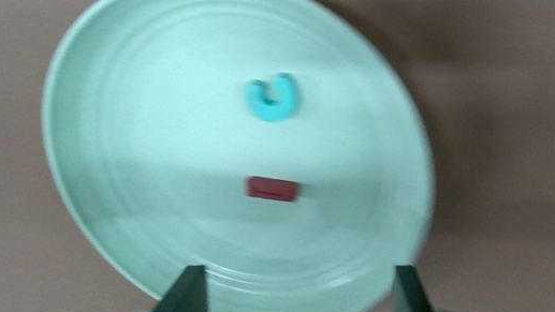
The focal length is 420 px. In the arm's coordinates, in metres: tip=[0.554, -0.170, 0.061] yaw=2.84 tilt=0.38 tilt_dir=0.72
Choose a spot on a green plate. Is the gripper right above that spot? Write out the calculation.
Green plate: at (142, 132)
Spot straight below the gripper: (328, 200)
Offset right in the picture ≈ -0.101 m
Offset up in the picture ≈ 0.032 m
Picture right, in the arm's axes = (cos(yaw), sin(yaw)) = (cos(2.84), sin(2.84)) = (-0.955, 0.297)
Picture up, in the arm's axes = (-sin(yaw), cos(yaw)) = (-0.297, -0.955)
Move = offset right * picture right + offset up * picture up = -0.101 * (-0.955, 0.297) + 0.032 * (-0.297, -0.955) = (0.087, -0.061) m
Goal = tip + move = (0.554, -0.170) + (0.087, -0.061) = (0.641, -0.231) m
Length of the move = sqrt(0.087^2 + (-0.061)^2) = 0.106 m
Lined up (within 0.02 m)? 0.106 >= 0.02, so no
